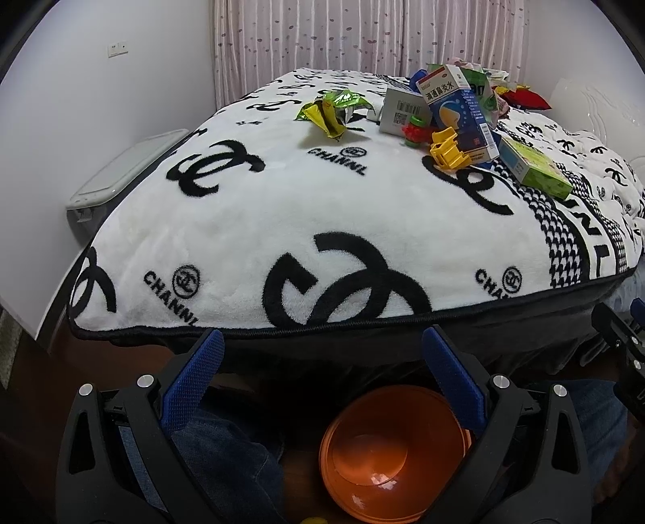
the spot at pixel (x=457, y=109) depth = 7.8 inches.
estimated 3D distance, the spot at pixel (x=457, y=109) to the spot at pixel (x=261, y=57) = 93.8 inches.
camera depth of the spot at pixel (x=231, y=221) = 7.3 inches.
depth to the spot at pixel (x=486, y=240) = 7.2 inches.
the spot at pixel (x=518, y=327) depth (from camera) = 8.3 inches.
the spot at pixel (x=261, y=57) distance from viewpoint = 65.6 inches.
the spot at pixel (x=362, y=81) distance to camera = 32.4 inches.
